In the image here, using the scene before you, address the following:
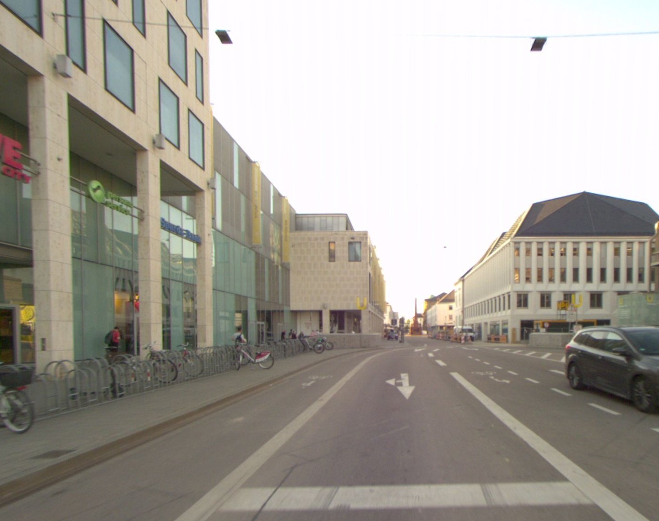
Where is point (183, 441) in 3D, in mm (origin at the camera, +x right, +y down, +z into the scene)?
(-2229, 2810, 6498)

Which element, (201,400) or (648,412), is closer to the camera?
(648,412)

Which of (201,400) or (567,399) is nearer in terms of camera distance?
(567,399)

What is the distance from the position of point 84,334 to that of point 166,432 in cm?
1523

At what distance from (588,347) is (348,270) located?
150 feet

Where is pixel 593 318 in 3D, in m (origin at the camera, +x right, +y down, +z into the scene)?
(32.86, 6.80, 47.36)

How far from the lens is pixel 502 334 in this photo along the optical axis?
50.6 metres

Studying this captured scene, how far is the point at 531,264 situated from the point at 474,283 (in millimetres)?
27118

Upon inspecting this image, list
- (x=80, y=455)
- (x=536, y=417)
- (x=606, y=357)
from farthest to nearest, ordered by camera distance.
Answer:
(x=606, y=357) > (x=536, y=417) > (x=80, y=455)

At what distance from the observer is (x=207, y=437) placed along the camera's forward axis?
6.69 metres

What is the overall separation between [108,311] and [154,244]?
14.9ft

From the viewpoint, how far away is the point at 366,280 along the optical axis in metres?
52.9

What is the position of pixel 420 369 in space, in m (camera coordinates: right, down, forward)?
(3.52, 4.10, 15.18)

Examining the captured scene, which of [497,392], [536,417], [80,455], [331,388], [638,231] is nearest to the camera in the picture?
[80,455]

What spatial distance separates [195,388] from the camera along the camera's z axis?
1219 cm

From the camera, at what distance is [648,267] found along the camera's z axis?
155ft

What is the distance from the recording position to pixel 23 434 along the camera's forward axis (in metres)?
6.45

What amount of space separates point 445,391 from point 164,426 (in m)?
6.20

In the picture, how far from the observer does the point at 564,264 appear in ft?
162

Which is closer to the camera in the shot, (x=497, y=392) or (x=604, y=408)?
(x=604, y=408)

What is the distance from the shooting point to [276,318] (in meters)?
57.5

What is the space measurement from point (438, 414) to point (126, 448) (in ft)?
16.6

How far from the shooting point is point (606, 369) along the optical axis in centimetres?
713
